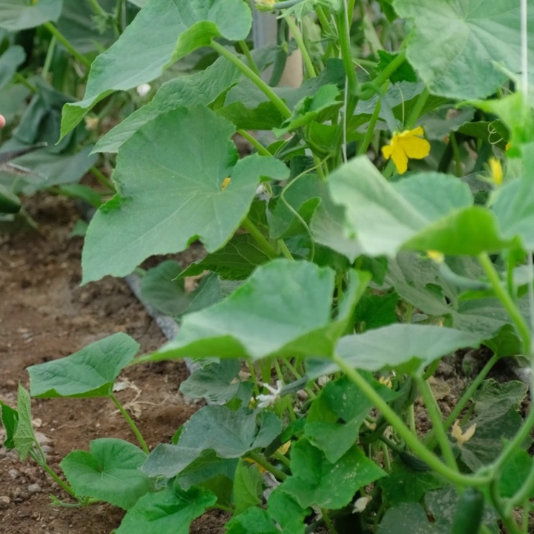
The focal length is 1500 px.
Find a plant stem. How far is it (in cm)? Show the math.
Pixel: (406, 432)
Endpoints: (332, 357), (478, 486)
Span in pixels = sqrt((478 - 332)^2 + (486 - 357)^2) = 195 px
Actual span: about 12.3 cm
Depth = focal length * actual span / span in pixels = 1500 * 12.3 / 195 = 94.6 cm
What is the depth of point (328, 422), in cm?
108.6
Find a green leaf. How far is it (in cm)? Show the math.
Pixel: (265, 317)
Endpoints: (140, 358), (358, 286)
Span in pixels = sqrt((358 - 140)^2 + (358 - 286)^2) = 230 px
Actual span: about 14.2 cm
Depth = focal length * actual span / span in pixels = 1500 * 14.2 / 230 = 92.6 cm
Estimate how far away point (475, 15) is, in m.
1.074
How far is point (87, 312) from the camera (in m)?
1.730
